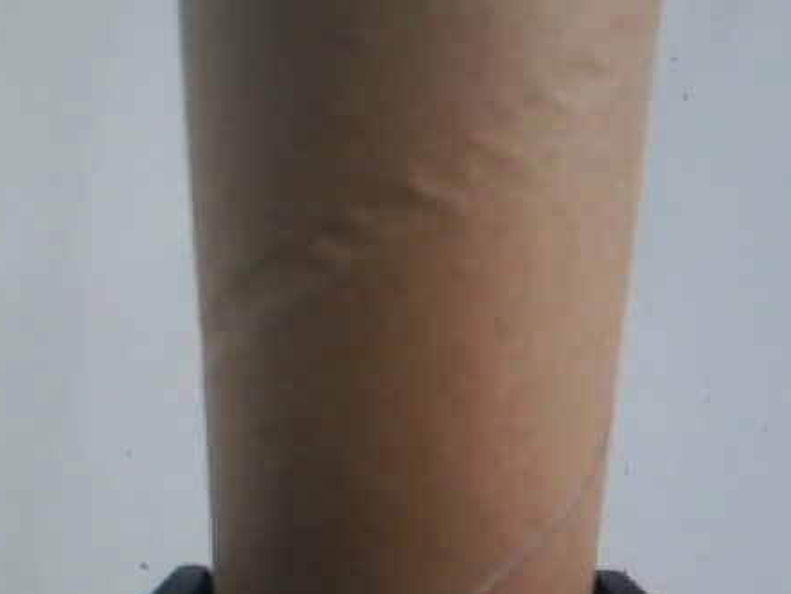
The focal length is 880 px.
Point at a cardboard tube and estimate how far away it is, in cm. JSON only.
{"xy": [417, 166], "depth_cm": 8.0}
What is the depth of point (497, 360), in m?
0.088
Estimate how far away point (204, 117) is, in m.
0.089
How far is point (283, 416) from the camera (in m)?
0.091
